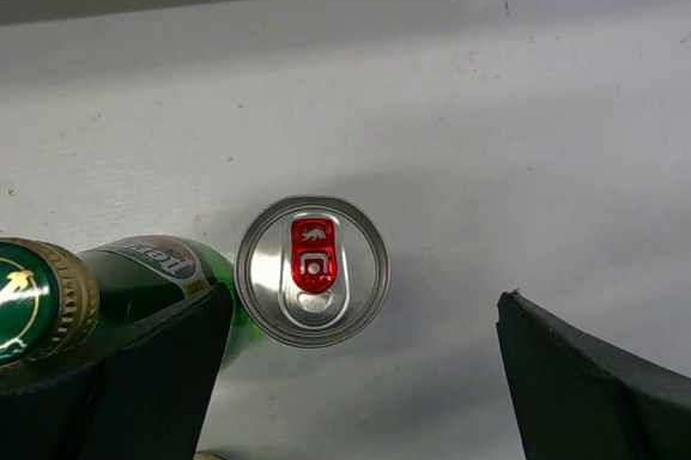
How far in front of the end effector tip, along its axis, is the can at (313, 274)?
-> 0.9 centimetres.
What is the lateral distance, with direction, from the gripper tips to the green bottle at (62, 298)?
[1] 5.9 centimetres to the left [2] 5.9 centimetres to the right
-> 1
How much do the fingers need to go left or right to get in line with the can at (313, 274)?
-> 1.7 centimetres to the left.
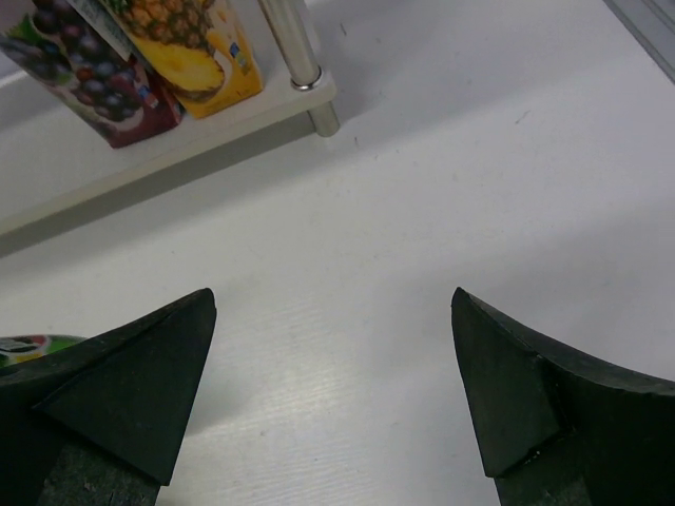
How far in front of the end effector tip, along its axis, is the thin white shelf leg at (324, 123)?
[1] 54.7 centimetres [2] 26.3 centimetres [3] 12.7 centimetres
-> 2
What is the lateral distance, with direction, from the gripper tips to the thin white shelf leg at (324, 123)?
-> 1.8 centimetres to the left.
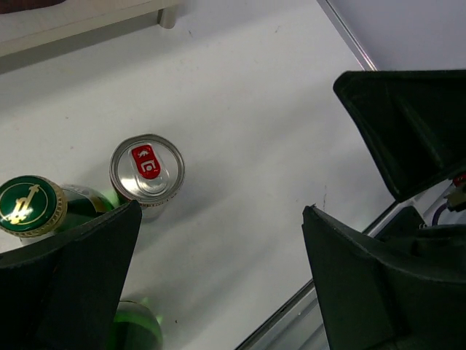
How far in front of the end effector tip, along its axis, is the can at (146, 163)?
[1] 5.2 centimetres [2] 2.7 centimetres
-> 1
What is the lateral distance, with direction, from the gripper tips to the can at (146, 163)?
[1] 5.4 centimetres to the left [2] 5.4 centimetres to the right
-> 1
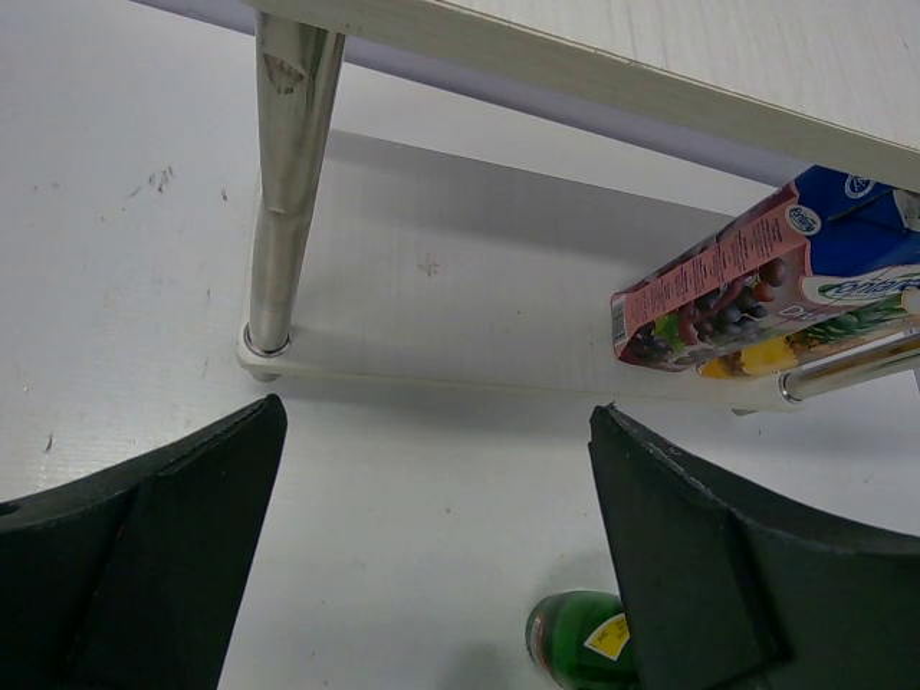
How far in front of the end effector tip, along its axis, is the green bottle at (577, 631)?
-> 0.8 centimetres.
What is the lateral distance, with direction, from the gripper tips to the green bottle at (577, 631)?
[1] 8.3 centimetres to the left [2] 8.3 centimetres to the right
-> 2
